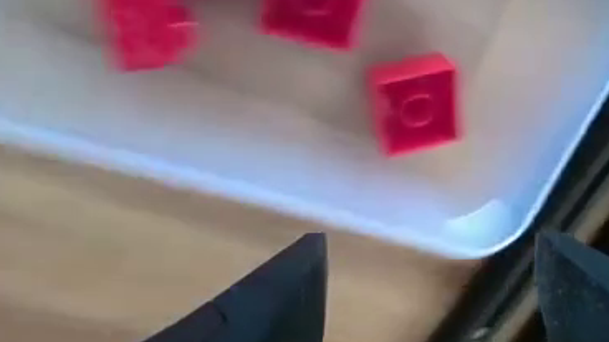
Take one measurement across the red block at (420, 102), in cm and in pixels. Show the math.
Real size ≈ 3.3 cm
Endpoints: (373, 111), (456, 96)
Apparent size = √((456 - 373)² + (111 - 96)²) = 84 px
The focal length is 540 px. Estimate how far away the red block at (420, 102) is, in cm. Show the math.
Depth = focal length · real size / apparent size = 540 · 3.3 / 84 = 21.2 cm
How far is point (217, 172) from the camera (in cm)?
22.3
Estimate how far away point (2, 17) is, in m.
0.176
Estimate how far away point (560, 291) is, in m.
0.092
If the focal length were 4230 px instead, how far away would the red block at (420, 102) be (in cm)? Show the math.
Depth = focal length · real size / apparent size = 4230 · 3.3 / 84 = 166.2 cm
